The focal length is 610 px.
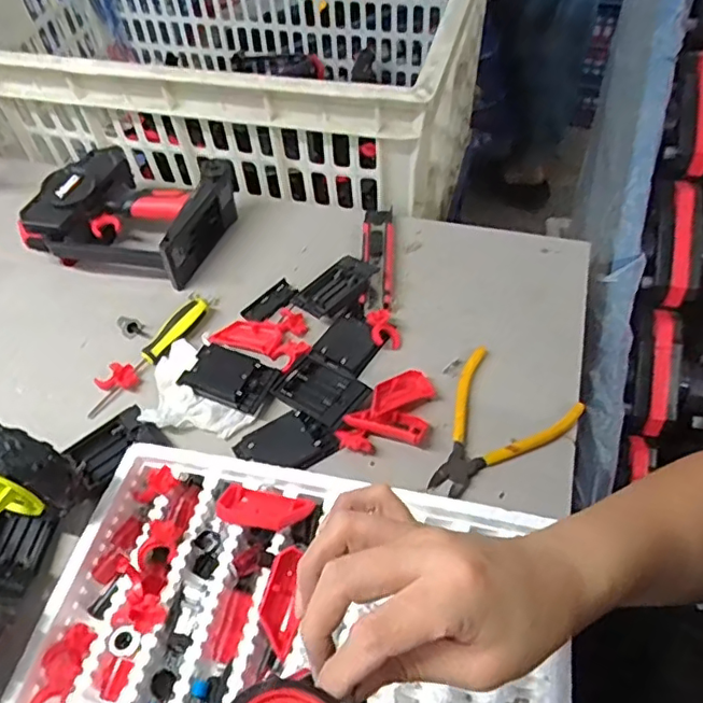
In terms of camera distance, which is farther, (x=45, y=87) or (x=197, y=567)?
(x=45, y=87)

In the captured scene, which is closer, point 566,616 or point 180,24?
point 566,616

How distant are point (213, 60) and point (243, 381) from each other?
1.009m

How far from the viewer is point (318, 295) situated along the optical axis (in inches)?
24.60

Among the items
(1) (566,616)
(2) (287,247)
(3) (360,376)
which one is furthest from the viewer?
(2) (287,247)

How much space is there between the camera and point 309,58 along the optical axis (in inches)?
48.48

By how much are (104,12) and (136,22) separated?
0.213ft

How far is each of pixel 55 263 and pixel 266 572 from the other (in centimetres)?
45.2

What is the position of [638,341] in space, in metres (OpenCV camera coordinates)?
(0.325, -0.011, 0.690)

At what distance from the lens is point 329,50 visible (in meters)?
1.210

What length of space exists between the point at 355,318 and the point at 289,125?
23.3cm

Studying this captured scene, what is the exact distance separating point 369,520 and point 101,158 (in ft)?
1.885

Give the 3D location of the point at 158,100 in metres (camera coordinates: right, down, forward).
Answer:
(-0.218, -0.283, 0.678)

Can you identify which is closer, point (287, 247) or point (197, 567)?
point (197, 567)

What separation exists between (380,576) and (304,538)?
0.211 metres

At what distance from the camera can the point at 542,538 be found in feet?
1.025

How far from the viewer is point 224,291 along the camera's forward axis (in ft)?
2.119

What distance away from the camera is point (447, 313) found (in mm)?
612

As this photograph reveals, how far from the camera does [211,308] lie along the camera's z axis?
2.063 ft

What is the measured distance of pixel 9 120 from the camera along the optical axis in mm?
777

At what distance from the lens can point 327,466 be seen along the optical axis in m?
0.515

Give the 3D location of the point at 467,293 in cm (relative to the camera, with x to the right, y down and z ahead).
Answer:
(12.1, -6.1, 63.3)

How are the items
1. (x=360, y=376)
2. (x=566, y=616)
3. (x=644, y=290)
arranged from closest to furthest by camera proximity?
(x=566, y=616) < (x=360, y=376) < (x=644, y=290)
